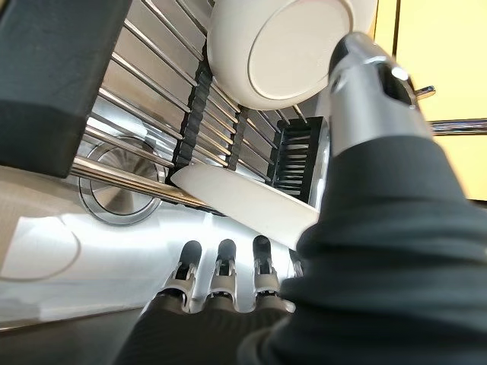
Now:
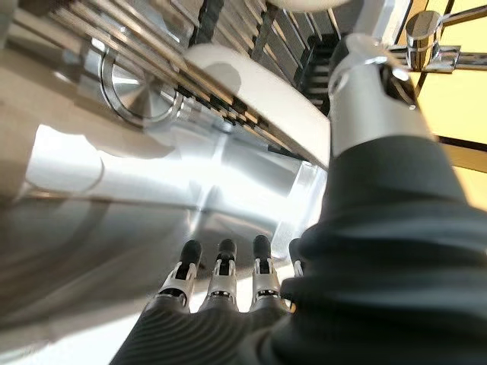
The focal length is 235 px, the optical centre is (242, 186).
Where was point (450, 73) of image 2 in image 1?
hidden
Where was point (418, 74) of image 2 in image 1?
hidden
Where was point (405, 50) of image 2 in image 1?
hidden
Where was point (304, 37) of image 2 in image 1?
[274, 124]
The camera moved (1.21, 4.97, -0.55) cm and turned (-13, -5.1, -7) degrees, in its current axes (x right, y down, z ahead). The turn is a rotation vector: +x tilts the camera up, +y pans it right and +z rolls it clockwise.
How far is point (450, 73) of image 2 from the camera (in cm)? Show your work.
Same point in image 1: hidden, so can't triangulate
Depth by eye ≈ 36.8 cm
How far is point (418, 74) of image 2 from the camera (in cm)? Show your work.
Same point in image 1: hidden, so can't triangulate
Depth by eye ≈ 39.9 cm
